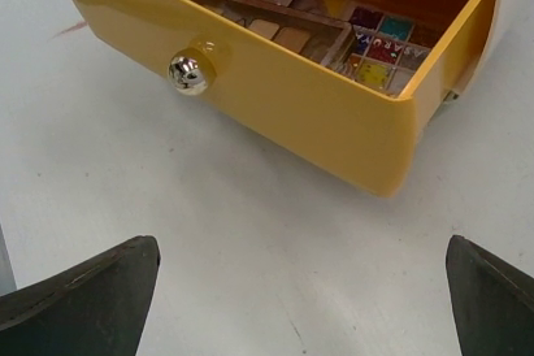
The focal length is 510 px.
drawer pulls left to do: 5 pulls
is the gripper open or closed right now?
the gripper is open, with its two fingers spread wide apart.

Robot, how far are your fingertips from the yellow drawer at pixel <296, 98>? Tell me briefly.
9.9 cm, roughly.

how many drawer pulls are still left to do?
5 pulls left

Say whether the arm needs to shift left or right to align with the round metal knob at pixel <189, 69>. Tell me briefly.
The round metal knob at pixel <189, 69>? left.

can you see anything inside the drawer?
yes, there are some things inside the drawer.

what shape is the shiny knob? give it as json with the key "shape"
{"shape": "round"}

